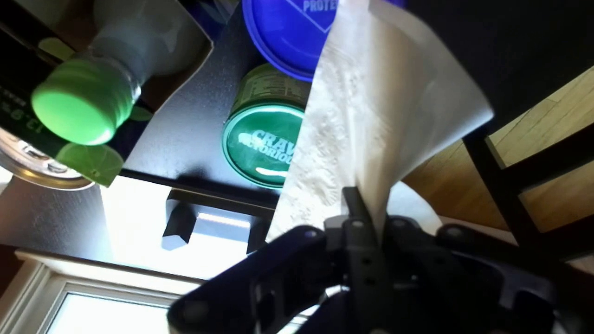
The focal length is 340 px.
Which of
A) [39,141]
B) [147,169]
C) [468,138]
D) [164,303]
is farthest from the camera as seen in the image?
[164,303]

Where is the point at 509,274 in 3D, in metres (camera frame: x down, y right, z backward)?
(0.032, 0.064, -0.104)

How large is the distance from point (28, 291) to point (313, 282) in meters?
1.175

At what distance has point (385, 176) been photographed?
0.146 metres

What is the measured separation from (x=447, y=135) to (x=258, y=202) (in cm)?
28.6

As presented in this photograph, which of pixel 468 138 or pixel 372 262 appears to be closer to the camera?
pixel 372 262

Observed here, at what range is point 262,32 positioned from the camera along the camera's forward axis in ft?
0.641

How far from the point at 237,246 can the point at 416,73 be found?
0.372m

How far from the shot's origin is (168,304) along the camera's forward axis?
113.2 cm

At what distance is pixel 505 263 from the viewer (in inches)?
4.11

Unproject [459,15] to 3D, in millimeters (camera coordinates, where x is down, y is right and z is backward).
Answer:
(-119, 124, -263)

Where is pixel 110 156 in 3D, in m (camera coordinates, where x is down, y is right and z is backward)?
(-0.005, -0.078, -0.141)

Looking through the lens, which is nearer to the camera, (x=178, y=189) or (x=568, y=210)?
(x=178, y=189)

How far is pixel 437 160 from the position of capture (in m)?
1.406

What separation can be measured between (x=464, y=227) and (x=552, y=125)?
1.465 m

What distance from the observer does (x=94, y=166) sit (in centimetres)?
13.7

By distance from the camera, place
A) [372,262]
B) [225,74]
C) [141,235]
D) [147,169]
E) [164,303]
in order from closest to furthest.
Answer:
[372,262] < [225,74] < [147,169] < [141,235] < [164,303]

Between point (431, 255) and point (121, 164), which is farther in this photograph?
point (121, 164)

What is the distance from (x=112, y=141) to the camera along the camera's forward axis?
142 millimetres

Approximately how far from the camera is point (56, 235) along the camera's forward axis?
0.484m

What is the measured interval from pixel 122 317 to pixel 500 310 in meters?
1.271

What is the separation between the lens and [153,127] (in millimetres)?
334

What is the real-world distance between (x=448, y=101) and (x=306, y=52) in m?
0.091
